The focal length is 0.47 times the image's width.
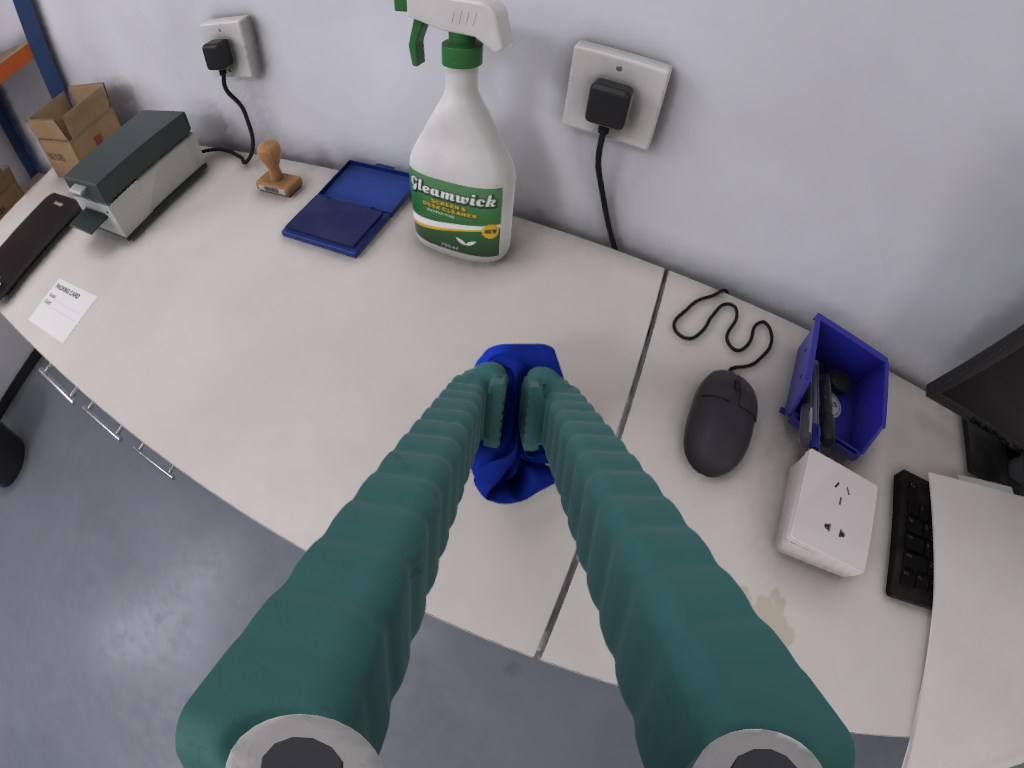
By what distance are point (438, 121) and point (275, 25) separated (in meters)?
0.299

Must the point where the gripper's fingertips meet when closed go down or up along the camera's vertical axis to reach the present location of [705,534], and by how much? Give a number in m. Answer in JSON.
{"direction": "down", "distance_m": 0.111}

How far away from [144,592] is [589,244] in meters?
1.305

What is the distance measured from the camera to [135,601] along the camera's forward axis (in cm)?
88.5

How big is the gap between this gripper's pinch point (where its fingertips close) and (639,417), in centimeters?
15.6

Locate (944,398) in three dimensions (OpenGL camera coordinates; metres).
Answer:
(0.471, -0.016, -0.373)

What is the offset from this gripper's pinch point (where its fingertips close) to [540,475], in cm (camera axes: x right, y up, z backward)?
(1.8, -4.7, -0.8)

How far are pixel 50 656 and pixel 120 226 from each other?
50.59 inches

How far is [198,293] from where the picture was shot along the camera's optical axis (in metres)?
0.451

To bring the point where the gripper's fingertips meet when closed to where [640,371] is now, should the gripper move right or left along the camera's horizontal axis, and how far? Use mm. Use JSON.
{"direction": "right", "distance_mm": 121}

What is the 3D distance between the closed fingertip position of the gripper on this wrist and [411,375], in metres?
0.147

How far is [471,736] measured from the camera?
840mm

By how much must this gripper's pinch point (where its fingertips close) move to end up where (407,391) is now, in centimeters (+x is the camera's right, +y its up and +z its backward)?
(-9.1, 0.6, -10.6)

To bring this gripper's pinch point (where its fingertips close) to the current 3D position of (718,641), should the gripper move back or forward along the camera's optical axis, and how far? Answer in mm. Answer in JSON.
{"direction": "back", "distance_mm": 233}

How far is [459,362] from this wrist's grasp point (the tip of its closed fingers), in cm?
13.7

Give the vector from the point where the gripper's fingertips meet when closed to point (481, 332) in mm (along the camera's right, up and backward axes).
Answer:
(-29, 61, -143)

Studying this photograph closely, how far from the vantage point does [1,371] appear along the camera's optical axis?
1.035 metres

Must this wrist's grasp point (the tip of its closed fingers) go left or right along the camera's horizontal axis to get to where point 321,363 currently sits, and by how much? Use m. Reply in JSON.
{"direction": "left", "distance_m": 0.176}

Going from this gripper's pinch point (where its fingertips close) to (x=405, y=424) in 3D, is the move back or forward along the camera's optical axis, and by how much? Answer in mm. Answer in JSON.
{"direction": "forward", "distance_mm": 90}

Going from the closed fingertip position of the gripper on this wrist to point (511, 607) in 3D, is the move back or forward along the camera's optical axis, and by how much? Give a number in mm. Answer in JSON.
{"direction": "forward", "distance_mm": 22}
